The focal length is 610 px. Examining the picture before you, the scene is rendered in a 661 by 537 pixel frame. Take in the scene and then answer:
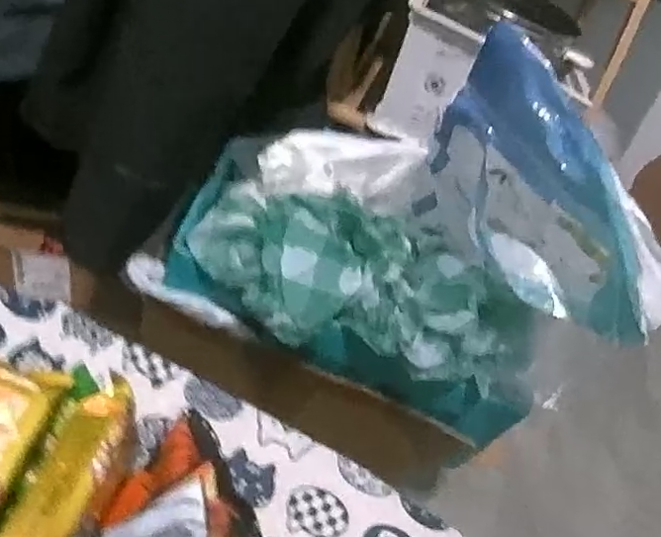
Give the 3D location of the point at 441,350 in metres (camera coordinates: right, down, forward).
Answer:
(0.087, 0.059, 0.467)

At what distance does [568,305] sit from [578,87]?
0.38 m

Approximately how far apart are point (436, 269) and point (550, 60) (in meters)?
0.40

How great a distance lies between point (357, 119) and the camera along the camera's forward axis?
72.8 cm

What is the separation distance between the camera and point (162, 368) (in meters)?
0.39

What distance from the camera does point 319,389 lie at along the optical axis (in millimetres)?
547

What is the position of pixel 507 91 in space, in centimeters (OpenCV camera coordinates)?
(12.7, -12.3, 40.1)

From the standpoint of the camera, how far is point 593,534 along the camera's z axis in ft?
3.05

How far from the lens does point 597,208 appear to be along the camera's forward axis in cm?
37.6

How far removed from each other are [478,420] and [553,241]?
187 mm

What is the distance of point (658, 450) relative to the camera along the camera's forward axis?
3.778 feet

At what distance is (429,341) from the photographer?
0.47 meters

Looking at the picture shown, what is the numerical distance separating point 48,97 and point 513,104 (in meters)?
0.46

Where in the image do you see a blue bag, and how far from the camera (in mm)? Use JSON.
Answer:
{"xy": [582, 211], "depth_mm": 397}

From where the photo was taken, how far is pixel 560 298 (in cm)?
42.2

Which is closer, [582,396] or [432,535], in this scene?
[432,535]

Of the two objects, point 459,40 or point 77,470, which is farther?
point 459,40

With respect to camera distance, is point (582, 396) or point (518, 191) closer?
point (518, 191)
